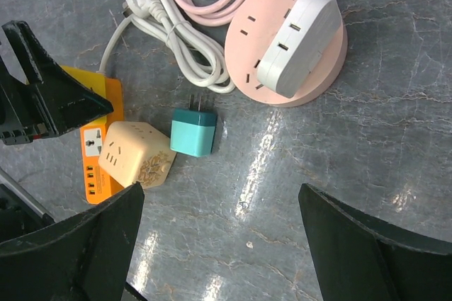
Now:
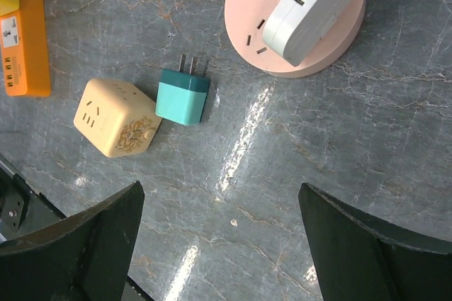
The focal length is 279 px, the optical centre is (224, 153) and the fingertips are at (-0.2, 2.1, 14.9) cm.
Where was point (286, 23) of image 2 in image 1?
[275, 66]
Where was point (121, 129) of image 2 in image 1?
[140, 164]
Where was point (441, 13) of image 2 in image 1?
[414, 41]
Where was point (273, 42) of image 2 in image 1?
[266, 81]
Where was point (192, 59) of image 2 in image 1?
[200, 98]
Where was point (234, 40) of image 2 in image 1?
[235, 78]
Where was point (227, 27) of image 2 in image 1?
[228, 68]
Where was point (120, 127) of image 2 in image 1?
[140, 163]
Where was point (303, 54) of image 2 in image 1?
[295, 87]
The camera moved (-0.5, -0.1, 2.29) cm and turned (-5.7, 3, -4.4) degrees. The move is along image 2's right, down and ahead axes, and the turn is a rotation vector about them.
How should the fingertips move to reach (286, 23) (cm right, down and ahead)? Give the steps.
Same point in image 1: (275, 66)
Lens distortion: small
Corrected for the turn = (275, 66) rotated by (5.7, -3, 4.4) degrees = (269, 39)
Disparity in x = 269 - 286 = -17 px
Pixels from centre = 269 - 224 = 45 px
Depth = (focal length × move right - pixels from centre × move ahead) / disparity = (279 × (-0.5) - 45 × 2.29) / (-17) = (-139.5 - 103.05) / (-17) = -242.55 / (-17) = 14.3 cm
Right of the camera = (x - centre x) × depth / focal length = (286 - 224) × 14.3 / 279 = 3.2 cm
Down from the camera = (y - centre y) × depth / focal length = (23 - 153) × 14.3 / 279 = -6.7 cm
From the fingertips = (right, down, depth) - fingertips = (3.2, -6.7, 14.3) - (-0.2, 2.1, 14.9) = (3.4, -8.8, -0.6) cm
If I closed now, would that point be between the fingertips? no
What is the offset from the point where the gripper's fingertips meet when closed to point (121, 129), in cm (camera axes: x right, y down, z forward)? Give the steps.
Same point in image 1: (140, 164)
Lens distortion: small
Corrected for the turn = (140, 164) rotated by (5.7, -3, 4.4) degrees = (124, 129)
Disparity in x = 124 - 121 = 3 px, too small to triangulate
Depth by eye ≈ 24.8 cm
Right of the camera ≈ -9.3 cm
Down from the camera ≈ -2.2 cm
From the fingertips = (right, down, depth) - fingertips = (-9.3, -2.2, 24.8) - (-0.2, 2.1, 14.9) = (-9.1, -4.3, 9.9) cm
If I closed now, would that point be between the fingertips? no
